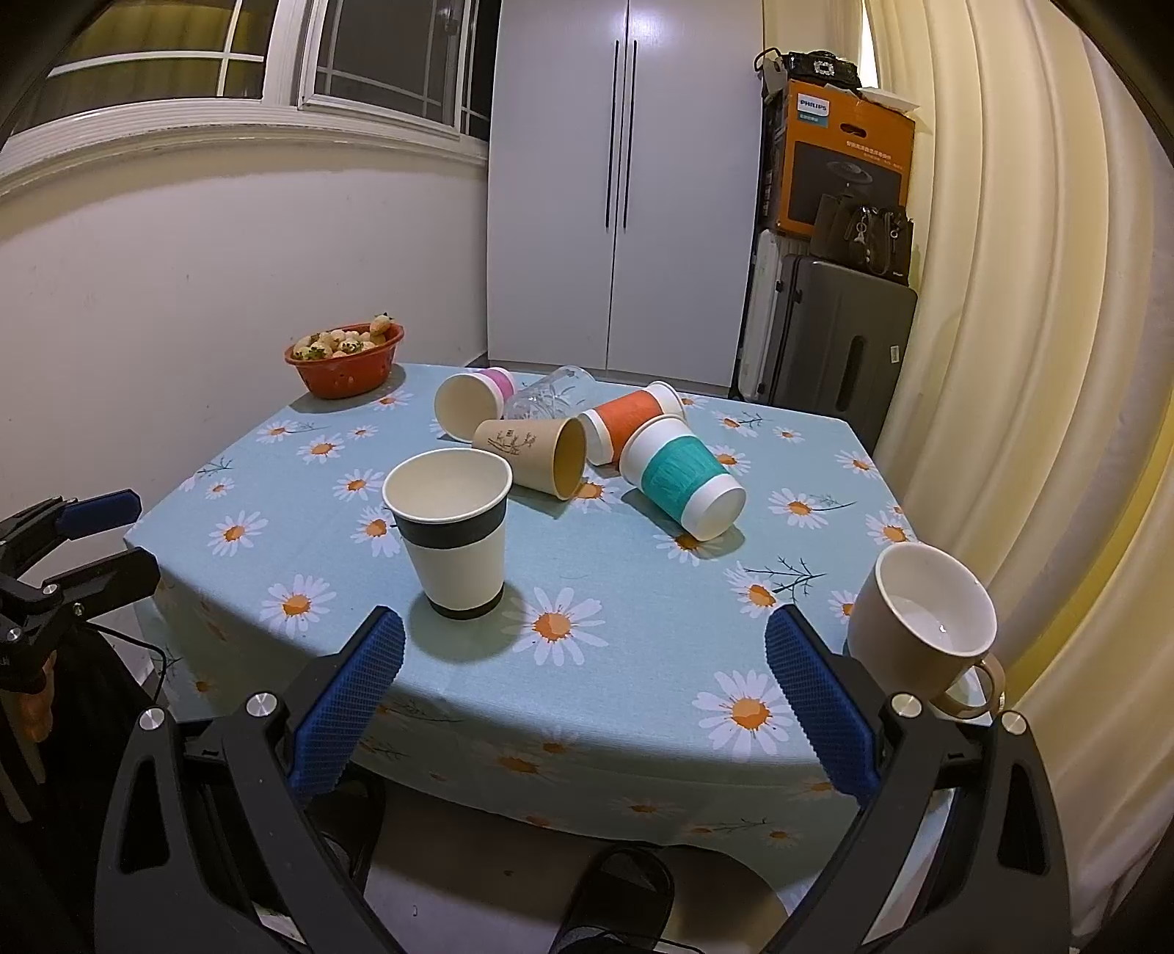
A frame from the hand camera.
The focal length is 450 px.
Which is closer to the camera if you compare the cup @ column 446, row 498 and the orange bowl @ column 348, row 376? The cup
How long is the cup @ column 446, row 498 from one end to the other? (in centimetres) 10.5 centimeters
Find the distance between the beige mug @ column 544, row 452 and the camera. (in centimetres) 35.6 centimeters
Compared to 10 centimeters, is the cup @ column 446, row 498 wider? Nope
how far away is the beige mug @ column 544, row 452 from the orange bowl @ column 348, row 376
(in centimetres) 35.8 centimeters
